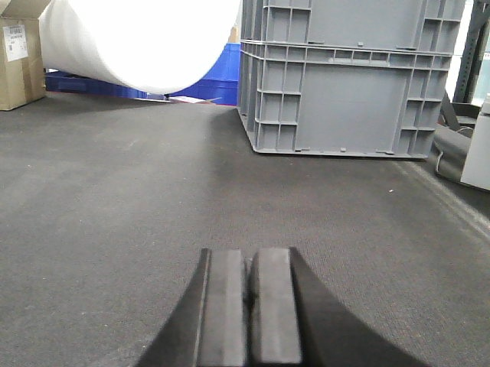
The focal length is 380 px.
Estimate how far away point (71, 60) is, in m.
1.24
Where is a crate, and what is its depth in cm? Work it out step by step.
Pixel: (311, 99)
Edge pixels: (339, 155), (346, 49)
Span in pixels = √((346 − 339)² + (155 − 49)²) = 106 px
Actual span ≈ 22.5 cm
Depth = focal length × actual span ÷ span in pixels = 380 × 22.5 ÷ 106 = 80.7 cm
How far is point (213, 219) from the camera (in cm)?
53.6
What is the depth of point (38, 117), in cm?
102.9
